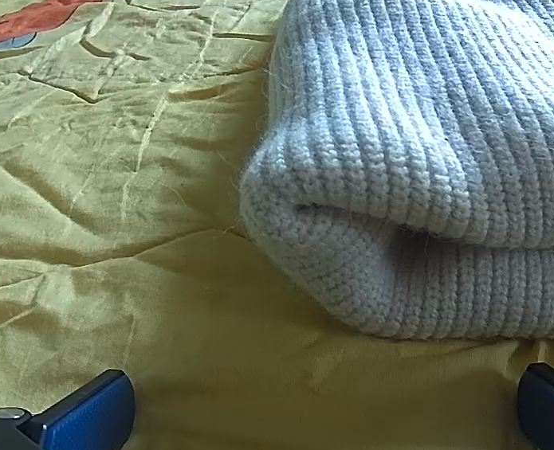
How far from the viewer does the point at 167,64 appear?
1.107ft

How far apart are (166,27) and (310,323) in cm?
29.7

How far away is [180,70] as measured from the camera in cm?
32.8

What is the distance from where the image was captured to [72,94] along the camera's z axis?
12.44 inches

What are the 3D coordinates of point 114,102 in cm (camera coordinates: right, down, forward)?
(-8.6, -6.4, 30.1)

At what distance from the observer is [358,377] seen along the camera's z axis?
0.488 feet

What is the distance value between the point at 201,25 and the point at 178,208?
21.8 centimetres

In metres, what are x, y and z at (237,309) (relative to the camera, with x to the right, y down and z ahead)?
(-0.012, 0.025, 0.174)

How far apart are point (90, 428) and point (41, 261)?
0.331 feet

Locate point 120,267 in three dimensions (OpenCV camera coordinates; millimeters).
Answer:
(-52, 14, 195)

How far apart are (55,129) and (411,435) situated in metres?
0.23

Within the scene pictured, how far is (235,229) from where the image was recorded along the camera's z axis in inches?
8.15

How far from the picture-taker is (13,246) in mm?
207

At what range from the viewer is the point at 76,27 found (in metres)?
0.42

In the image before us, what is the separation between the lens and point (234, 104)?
287mm

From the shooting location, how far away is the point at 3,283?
191mm
